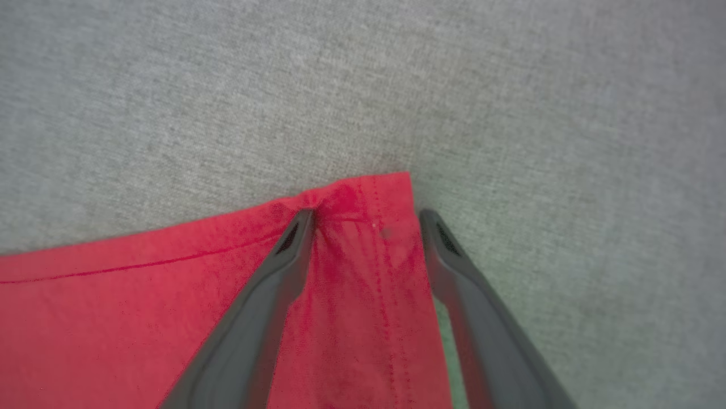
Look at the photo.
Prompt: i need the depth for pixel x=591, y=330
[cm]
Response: Maybe 9.7 cm.

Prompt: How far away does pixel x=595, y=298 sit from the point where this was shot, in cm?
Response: Roughly 9.7 cm.

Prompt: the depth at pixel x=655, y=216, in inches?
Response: Estimated at 3.8 in.

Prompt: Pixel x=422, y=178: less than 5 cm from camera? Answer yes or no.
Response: no

